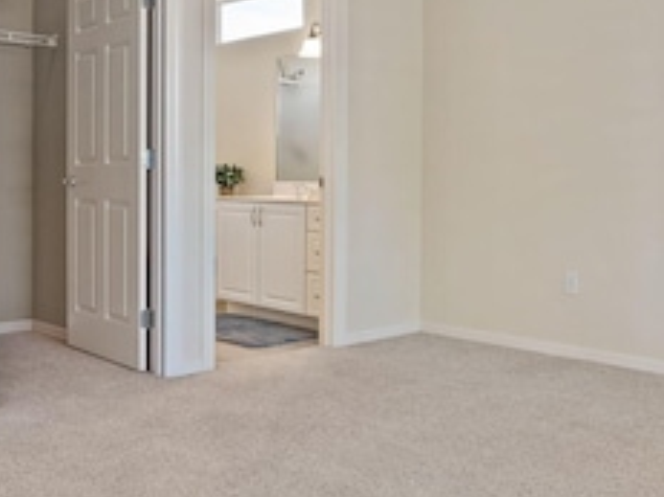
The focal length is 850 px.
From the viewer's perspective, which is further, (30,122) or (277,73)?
(277,73)

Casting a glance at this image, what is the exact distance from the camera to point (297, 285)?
550 centimetres

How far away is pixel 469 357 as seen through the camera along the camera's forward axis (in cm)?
455

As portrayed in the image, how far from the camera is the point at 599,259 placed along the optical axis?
14.7 feet

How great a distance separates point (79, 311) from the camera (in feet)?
15.2

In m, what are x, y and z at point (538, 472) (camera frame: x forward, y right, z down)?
(2.82, 0.65, 0.70)

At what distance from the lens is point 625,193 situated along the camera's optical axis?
436 centimetres

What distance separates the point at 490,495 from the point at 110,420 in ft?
4.88

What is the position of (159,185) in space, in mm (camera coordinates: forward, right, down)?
(3948, -818, -305)

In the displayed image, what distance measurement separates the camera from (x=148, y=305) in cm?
408

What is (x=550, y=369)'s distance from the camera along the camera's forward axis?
14.2 feet

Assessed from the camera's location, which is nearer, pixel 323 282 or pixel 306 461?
pixel 306 461

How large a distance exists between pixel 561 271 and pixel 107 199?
2420 millimetres

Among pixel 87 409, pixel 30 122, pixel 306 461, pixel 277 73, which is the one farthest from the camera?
pixel 277 73

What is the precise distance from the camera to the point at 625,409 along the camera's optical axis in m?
3.62

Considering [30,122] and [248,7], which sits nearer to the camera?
[30,122]

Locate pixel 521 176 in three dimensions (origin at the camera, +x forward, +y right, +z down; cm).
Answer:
(475, 104, -41)

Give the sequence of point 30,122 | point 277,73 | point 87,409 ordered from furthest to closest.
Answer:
point 277,73 → point 30,122 → point 87,409

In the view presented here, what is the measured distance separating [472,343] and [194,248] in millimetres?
1783

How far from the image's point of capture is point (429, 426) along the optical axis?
10.9 feet

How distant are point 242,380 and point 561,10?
256 cm

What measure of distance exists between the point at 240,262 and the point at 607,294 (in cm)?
255

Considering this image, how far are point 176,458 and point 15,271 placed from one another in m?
2.78
